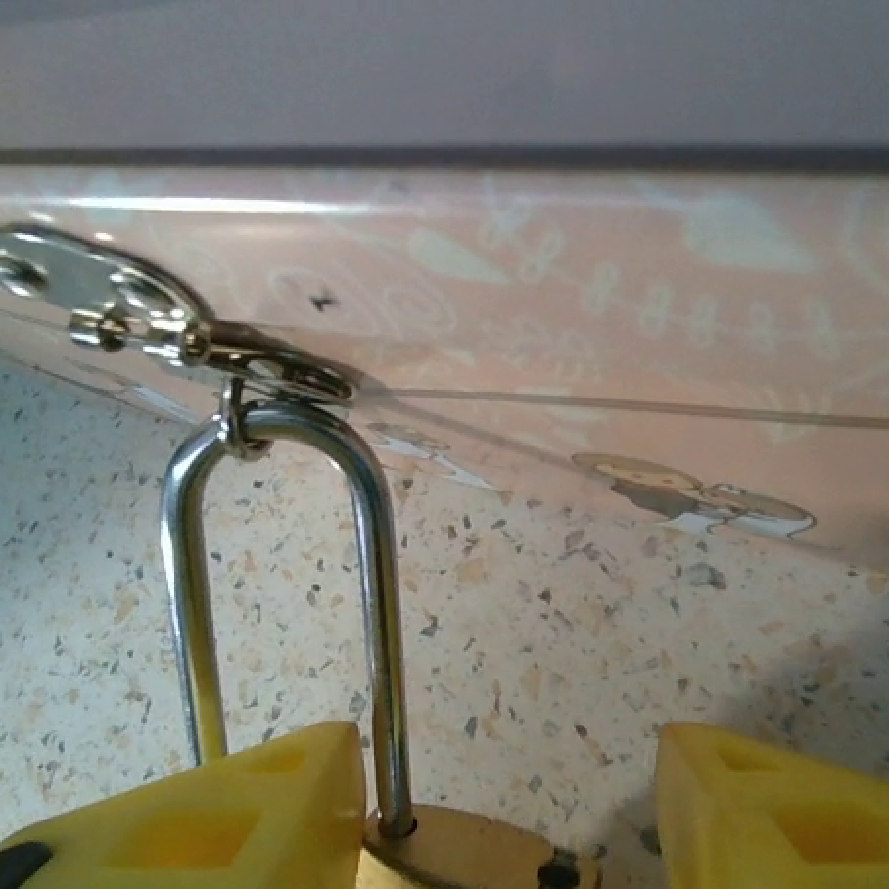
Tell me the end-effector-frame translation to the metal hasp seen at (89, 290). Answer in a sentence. Expressed in the hand's own frame, the displacement to the metal hasp seen at (89, 290) is 0.034 meters left, 0.059 meters up and 0.007 meters back.
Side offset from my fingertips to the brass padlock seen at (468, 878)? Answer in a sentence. I need to move sideways to line up with the brass padlock seen at (468, 878), and the move is 0.005 meters left.
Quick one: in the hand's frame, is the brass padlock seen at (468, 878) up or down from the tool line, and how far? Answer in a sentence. From the hand camera's perspective, the brass padlock seen at (468, 878) is offset from the gripper centerline by 0.009 meters down.
